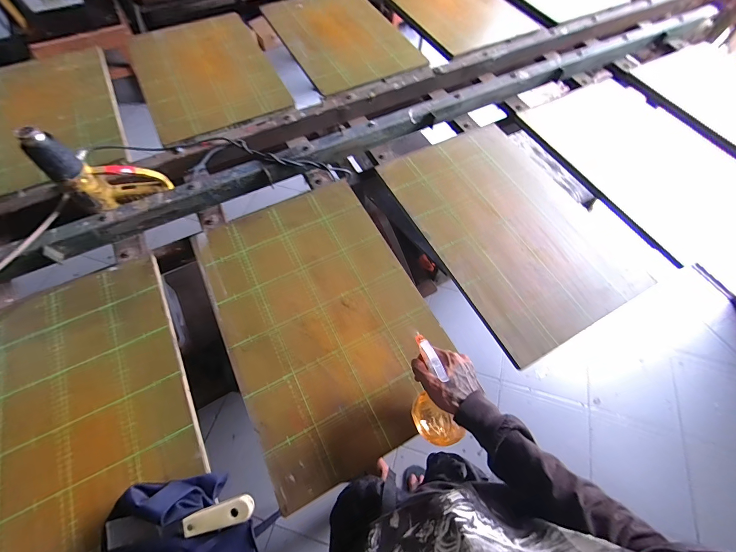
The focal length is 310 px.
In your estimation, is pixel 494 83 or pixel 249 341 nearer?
pixel 249 341

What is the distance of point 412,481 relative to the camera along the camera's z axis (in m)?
1.210

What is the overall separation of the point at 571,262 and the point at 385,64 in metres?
0.882

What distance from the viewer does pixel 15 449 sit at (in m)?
0.518

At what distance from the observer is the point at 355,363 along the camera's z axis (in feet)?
1.984

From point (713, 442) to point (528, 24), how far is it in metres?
1.789

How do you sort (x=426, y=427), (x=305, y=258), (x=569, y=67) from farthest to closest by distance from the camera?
(x=569, y=67) > (x=305, y=258) > (x=426, y=427)

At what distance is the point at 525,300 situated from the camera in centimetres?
67.2

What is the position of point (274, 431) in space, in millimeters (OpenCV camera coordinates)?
(-164, 274, 549)

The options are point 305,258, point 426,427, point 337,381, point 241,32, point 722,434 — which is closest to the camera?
point 426,427

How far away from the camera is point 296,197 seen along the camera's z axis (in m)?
0.793

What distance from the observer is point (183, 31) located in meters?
1.042

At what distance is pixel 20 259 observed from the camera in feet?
2.116

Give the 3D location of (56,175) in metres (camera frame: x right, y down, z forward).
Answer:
(-0.600, -0.193, 0.605)

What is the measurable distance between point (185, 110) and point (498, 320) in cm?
102.0

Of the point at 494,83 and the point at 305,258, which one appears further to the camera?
the point at 494,83

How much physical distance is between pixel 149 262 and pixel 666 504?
1935 millimetres

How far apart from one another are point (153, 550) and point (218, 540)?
3.40 inches

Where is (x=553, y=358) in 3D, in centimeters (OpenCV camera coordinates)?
(82.3, 36.8, 138.7)

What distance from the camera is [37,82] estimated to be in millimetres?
907

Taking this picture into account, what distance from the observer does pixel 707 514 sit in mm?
1193

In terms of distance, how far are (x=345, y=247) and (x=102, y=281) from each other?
51.8cm
